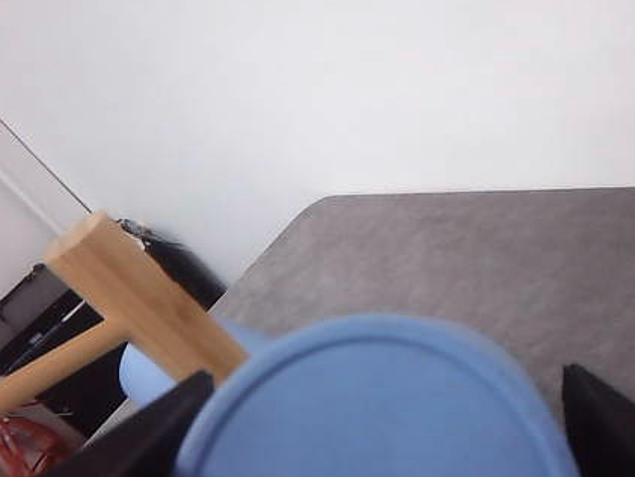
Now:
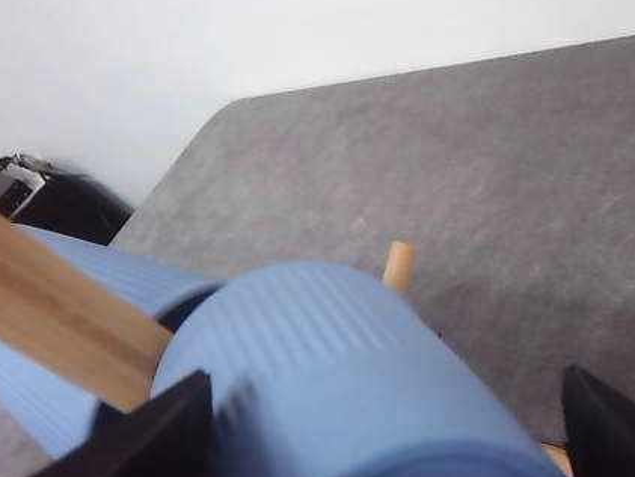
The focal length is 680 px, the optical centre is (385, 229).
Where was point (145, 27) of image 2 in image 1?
[257, 129]
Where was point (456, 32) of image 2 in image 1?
[530, 163]
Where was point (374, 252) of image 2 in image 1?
hidden
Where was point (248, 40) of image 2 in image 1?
[345, 148]
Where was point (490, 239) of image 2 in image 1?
[547, 354]
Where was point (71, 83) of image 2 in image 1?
[183, 166]
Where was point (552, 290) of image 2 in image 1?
hidden
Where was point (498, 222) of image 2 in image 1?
[555, 340]
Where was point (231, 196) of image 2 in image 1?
[317, 285]
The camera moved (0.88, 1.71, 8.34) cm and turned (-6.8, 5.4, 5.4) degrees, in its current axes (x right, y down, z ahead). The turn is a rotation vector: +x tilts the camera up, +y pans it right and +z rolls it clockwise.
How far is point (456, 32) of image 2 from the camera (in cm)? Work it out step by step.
Same point in image 1: (530, 163)
Lens distortion: small
With the camera's turn undone = (530, 163) rotated by (6.8, -5.4, -5.4) degrees = (456, 71)
Parallax in y = 71 - 32 = 39 px
Pixels from centre = 71 - 229 = -158 px
Depth = (focal length × move down - pixels from centre × move ahead) / parallax = (680 × 1.71 - (-158) × 8.34) / 39 = (1162.8 - (-1317.72)) / 39 = 2480.52 / 39 = 63.6 cm
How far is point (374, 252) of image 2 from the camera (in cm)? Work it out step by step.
Same point in image 1: hidden, so can't triangulate
Depth ≈ 54.5 cm
